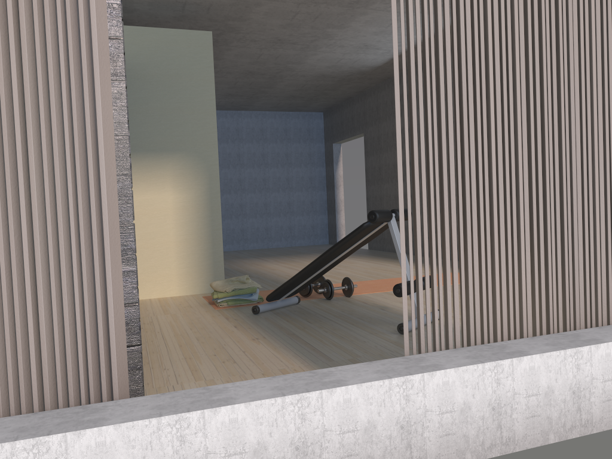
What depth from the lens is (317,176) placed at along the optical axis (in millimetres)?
11089

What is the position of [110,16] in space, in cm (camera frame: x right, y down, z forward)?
(-72, -79, 197)

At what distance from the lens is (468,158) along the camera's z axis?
189 cm

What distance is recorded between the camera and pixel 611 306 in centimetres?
214

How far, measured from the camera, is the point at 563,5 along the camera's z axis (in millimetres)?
2027

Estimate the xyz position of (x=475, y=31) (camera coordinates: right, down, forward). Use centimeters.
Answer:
(61, -71, 190)

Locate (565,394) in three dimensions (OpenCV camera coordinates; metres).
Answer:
(0.88, 0.56, 1.80)

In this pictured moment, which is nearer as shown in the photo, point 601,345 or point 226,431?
point 226,431

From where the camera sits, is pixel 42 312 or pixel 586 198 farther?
pixel 586 198

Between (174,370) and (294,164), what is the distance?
28.0 feet

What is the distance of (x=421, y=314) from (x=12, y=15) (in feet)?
5.03

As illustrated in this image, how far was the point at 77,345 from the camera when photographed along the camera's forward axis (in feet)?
4.95

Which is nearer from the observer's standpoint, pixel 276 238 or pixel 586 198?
pixel 586 198

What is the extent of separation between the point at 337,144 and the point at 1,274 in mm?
9599

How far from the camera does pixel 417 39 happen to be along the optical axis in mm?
1822

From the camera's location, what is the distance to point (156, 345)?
3178 mm

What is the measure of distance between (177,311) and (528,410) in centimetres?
304

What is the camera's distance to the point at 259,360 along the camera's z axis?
2764 millimetres

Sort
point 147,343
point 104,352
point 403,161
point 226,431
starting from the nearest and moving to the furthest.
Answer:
point 226,431
point 104,352
point 147,343
point 403,161

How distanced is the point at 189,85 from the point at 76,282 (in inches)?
153

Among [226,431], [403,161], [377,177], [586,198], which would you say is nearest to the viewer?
[226,431]

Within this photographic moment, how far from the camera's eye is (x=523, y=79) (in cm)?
197

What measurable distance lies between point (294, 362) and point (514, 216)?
1.32 meters
